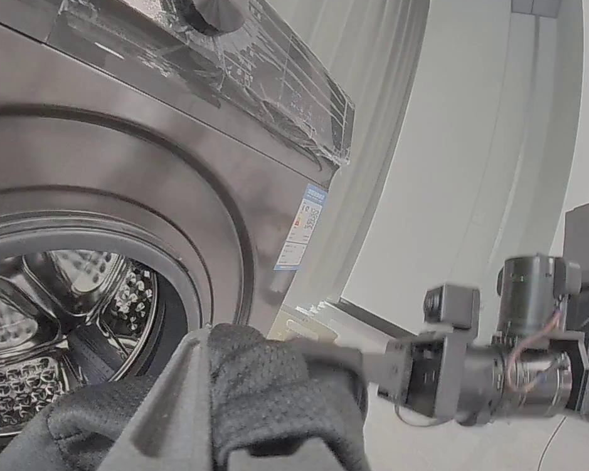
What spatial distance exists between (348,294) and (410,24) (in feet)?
6.669

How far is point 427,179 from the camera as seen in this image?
2378 mm

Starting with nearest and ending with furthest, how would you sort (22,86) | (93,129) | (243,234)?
1. (22,86)
2. (93,129)
3. (243,234)

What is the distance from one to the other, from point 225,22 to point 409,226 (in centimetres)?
241.7

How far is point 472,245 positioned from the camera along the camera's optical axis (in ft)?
7.464

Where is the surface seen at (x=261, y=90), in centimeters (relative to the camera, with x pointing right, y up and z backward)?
(-2.3, 11.4, -24.0)

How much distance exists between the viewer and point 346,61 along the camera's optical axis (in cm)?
139.9

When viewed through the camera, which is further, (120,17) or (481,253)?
(481,253)

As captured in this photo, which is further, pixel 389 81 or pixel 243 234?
pixel 389 81

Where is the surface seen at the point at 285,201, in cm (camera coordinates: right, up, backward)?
(-0.9, 3.6, -35.0)

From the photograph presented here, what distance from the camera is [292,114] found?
285 millimetres

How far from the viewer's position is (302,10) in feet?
3.292

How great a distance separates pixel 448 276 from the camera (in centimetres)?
230.8

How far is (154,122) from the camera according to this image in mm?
182

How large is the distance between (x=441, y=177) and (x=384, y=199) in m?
0.454

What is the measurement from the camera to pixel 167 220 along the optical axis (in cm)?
24.2

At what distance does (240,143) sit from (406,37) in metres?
2.357

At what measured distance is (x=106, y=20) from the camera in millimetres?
125

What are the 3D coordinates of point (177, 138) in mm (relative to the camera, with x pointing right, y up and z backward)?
(-78, 64, -201)

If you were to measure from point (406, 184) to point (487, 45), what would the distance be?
1296mm

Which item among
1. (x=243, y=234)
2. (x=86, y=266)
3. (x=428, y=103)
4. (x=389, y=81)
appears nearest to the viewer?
(x=243, y=234)

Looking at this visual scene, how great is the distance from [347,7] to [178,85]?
1.430m

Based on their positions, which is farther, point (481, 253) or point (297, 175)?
point (481, 253)
